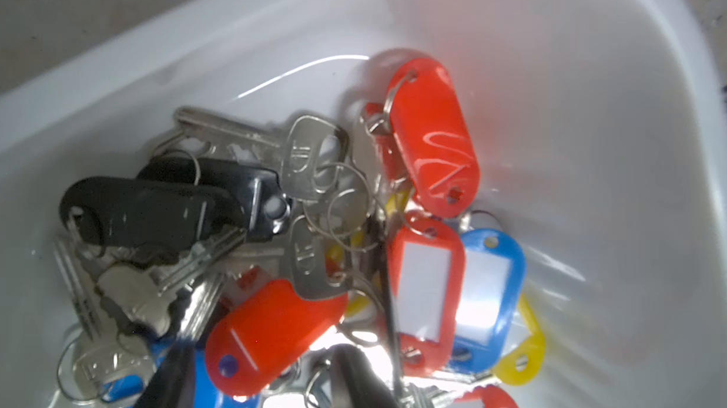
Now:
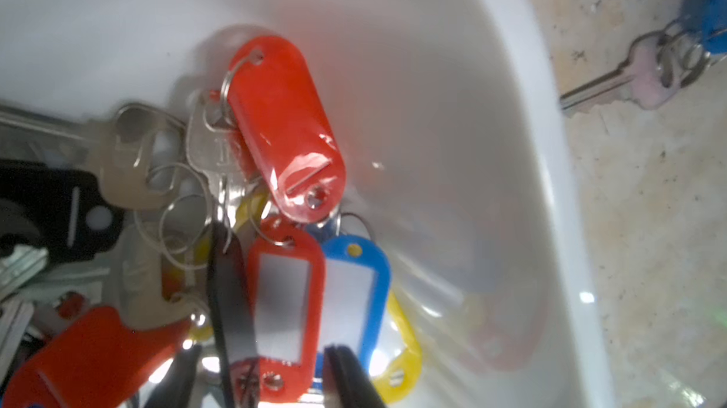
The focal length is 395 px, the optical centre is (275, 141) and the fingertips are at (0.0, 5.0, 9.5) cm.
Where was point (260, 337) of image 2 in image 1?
[402, 315]
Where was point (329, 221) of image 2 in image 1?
[461, 217]
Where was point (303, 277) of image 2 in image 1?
[444, 264]
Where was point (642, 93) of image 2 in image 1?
out of view
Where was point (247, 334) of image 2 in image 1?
[392, 312]
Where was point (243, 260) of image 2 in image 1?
[389, 247]
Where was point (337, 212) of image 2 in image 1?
[468, 210]
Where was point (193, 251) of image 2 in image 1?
[354, 237]
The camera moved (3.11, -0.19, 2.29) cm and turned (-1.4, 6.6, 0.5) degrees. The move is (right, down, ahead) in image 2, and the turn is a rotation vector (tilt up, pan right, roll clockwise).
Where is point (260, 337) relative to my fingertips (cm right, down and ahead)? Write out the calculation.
Match in image 1: (402, 315)
Lens distortion: small
Corrected for the turn = (402, 315) rotated by (1.4, -6.6, -0.5) degrees = (354, 298)
Shift in x = 354 - 260 = 94 px
Pixels from centre = 354 - 275 = 79 px
Depth = (focal length × move right - pixels from centre × move ahead) / shift = (395 × 3.11 - 79 × 2.29) / 94 = (1228.45 - 180.91) / 94 = 1047.54 / 94 = 11.1 cm
Right of the camera ≈ -0.4 cm
Down from the camera ≈ 5.2 cm
From the fingertips = (right, down, depth) - fingertips = (-0.4, 5.2, 11.1) - (0.0, 5.0, 9.5) = (-0.4, 0.2, 1.6) cm
Would the fingertips close on that exact spot? maybe
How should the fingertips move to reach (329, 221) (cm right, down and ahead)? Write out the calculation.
Match in image 1: (461, 217)
Lens distortion: small
Corrected for the turn = (461, 217) rotated by (1.4, -6.6, -0.5) degrees = (408, 202)
Shift in x = 408 - 329 = 79 px
Pixels from centre = 408 - 275 = 133 px
Depth = (focal length × move right - pixels from centre × move ahead) / shift = (395 × 3.11 - 133 × 2.29) / 79 = (1228.45 - 304.57) / 79 = 923.88 / 79 = 11.7 cm
Right of the camera ≈ 1.6 cm
Down from the camera ≈ 2.2 cm
From the fingertips = (right, down, depth) - fingertips = (1.6, 2.2, 11.7) - (0.0, 5.0, 9.5) = (1.6, -2.8, 2.2) cm
Would the fingertips close on that exact spot? no
